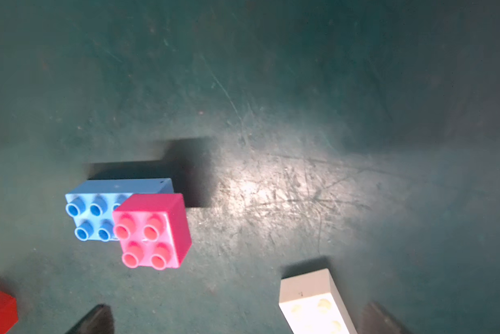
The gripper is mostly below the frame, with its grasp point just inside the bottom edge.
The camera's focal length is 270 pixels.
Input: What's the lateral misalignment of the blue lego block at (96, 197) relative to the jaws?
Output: Probably 8.1 centimeters to the left.
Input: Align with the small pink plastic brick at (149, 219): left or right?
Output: Easy: left.
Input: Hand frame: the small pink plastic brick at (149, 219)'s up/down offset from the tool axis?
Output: A correction of 0.6 centimeters up.
